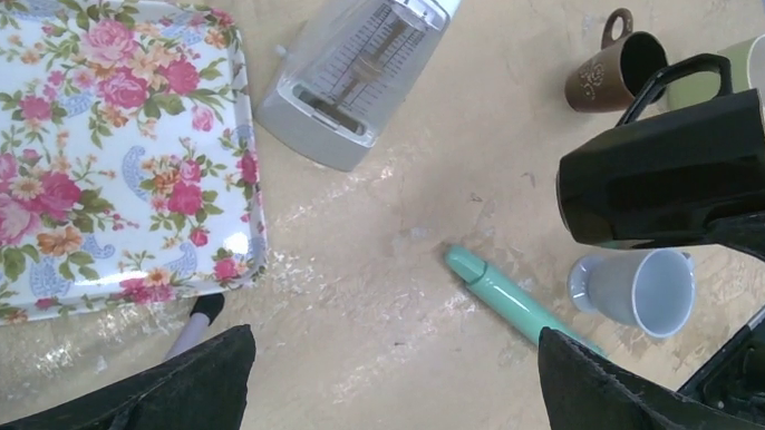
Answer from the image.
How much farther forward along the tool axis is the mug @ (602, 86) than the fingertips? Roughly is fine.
34 cm
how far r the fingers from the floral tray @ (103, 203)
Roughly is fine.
30 cm
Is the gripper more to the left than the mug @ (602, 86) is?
yes
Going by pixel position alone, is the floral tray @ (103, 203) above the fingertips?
yes
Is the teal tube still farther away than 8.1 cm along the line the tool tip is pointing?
yes
